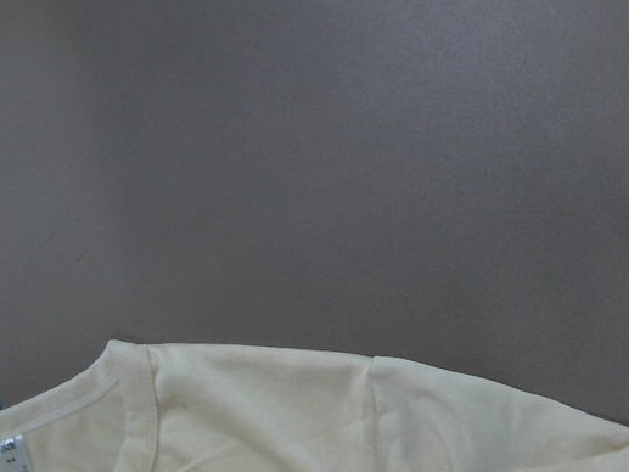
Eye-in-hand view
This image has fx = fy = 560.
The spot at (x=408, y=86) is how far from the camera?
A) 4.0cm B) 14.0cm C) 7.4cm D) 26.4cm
D
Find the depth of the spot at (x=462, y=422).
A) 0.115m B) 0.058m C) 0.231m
C
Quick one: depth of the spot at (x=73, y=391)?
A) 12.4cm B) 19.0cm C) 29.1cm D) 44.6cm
C
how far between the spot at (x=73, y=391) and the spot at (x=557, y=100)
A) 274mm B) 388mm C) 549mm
A
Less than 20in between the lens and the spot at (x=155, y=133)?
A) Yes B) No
A
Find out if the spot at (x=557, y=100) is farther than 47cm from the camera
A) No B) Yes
A
